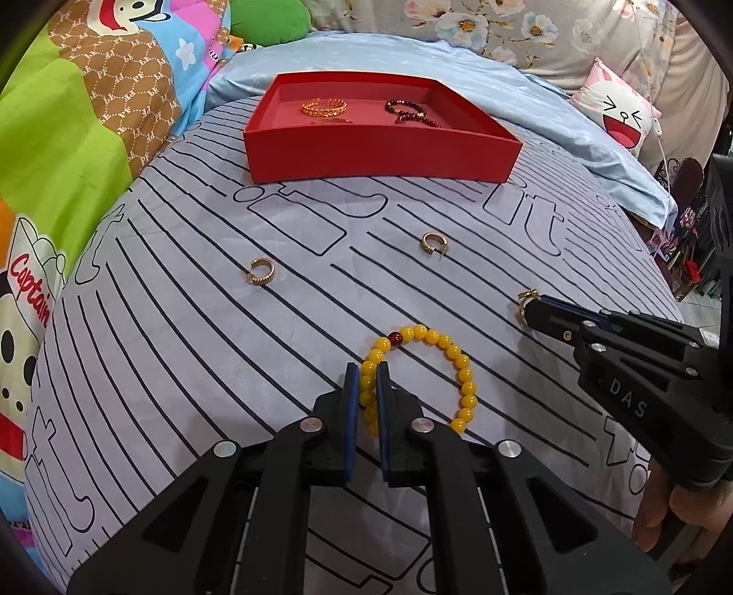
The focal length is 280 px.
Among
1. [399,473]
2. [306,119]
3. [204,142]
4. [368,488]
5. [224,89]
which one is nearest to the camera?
[399,473]

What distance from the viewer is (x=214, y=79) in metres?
0.33

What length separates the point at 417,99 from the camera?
0.36 meters

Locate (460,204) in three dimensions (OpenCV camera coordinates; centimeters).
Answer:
(7.7, -7.7, 21.4)

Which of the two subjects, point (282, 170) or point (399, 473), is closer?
point (399, 473)

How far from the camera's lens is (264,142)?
17.6cm

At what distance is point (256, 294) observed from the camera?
0.15 metres

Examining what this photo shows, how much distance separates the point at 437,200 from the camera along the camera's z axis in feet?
0.70

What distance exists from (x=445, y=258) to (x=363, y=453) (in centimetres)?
12.9

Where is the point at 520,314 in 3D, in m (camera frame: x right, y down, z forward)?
(0.099, 0.011, 0.162)

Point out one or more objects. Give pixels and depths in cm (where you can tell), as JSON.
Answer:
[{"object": "gold chain-link bangle", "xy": [324, 108]}, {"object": "glossy cartoon-monkey quilt", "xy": [77, 120]}, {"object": "round yellow beaded bracelet", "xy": [463, 371]}, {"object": "shallow red cardboard tray", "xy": [368, 159], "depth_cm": 20.6}, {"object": "dark red beaded bracelet", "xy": [407, 110]}, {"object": "ribbed gold hoop earring", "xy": [260, 271]}]

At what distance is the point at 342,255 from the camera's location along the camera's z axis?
173 millimetres

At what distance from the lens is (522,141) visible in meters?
0.34

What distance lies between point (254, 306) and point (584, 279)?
0.25 m

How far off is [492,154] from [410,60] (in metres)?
0.53

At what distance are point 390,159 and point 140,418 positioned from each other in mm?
248

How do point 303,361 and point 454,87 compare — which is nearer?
point 303,361

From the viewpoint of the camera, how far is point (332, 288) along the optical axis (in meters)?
0.16
